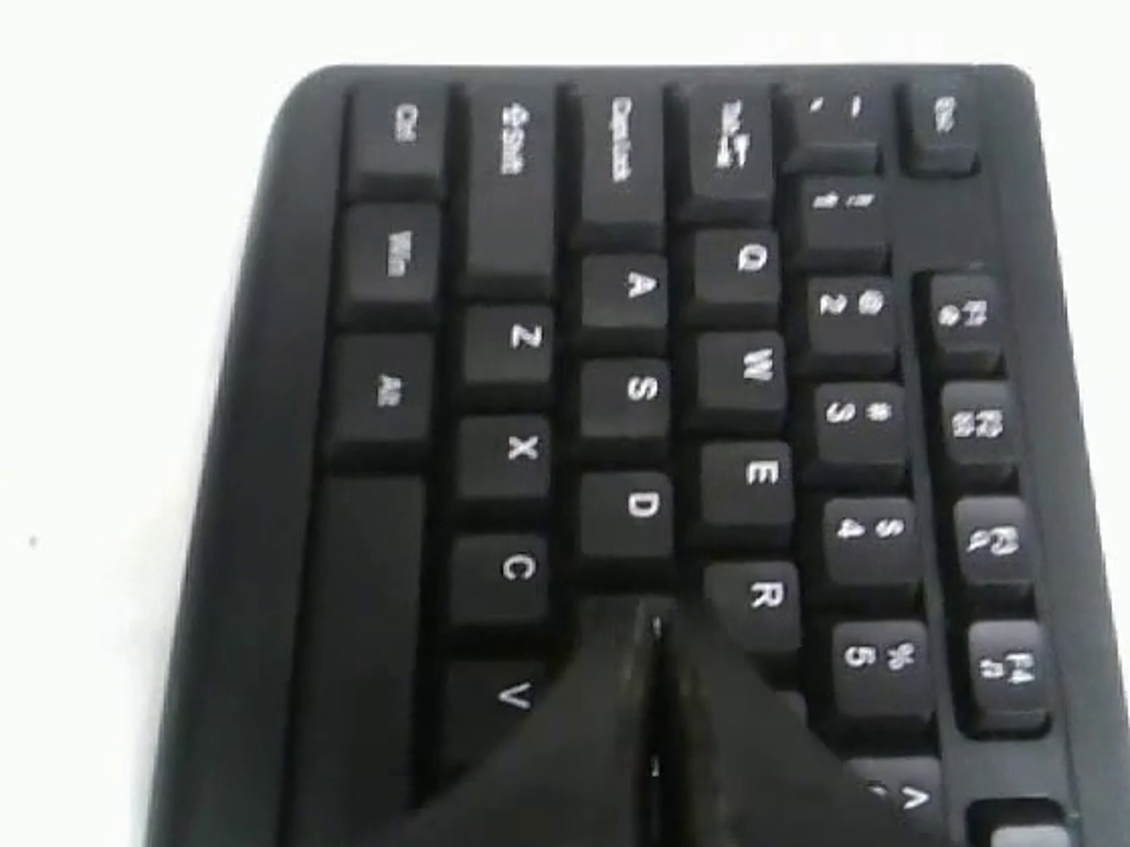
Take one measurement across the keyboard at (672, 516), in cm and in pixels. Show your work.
True span ~ 14.4 cm
Edges: (196, 518), (1093, 516)
Span in pixels = sqrt((1093 - 196)**2 + (518 - 516)**2) = 897 px
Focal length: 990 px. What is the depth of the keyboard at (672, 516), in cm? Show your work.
Distance from the camera = focal length * true span / span in pixels = 990 * 14.4 / 897 = 15.9 cm
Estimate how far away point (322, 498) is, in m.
0.156
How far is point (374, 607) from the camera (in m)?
0.151
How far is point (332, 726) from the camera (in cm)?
14.6
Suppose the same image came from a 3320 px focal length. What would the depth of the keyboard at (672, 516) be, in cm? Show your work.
Distance from the camera = focal length * true span / span in pixels = 3320 * 14.4 / 897 = 53.3 cm
